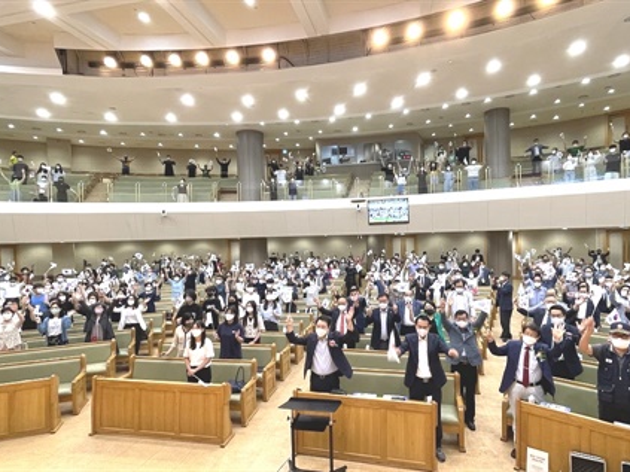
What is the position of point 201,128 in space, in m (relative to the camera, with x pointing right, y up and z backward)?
(-5.87, 5.63, -22.33)

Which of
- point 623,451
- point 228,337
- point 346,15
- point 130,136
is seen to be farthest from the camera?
point 130,136

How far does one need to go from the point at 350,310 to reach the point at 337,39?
32.3ft

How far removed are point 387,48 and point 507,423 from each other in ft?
36.4

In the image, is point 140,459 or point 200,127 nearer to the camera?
point 140,459

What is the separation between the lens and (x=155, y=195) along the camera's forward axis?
67.5 ft

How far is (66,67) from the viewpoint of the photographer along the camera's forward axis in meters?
14.6

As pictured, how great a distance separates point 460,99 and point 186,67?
11.1m

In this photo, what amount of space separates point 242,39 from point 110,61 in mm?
4616

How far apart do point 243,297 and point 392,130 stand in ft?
54.1

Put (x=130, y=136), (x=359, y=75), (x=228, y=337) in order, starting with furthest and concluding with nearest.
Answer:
(x=130, y=136), (x=359, y=75), (x=228, y=337)

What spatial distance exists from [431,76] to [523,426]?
13.1m

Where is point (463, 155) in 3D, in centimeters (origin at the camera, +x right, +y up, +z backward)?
(790, 424, -2157)

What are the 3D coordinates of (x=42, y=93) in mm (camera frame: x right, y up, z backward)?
(-10301, 5434, -16570)

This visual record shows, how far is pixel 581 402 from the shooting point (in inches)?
194

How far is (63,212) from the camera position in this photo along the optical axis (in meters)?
19.1

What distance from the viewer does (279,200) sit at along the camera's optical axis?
21.0 meters

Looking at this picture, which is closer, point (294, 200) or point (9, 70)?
point (9, 70)

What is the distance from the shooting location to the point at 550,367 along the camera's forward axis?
16.9 feet

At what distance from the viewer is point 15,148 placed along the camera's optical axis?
25.8 m

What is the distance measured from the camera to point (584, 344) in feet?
14.7

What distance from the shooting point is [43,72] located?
571 inches

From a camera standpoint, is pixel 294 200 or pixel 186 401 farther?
pixel 294 200
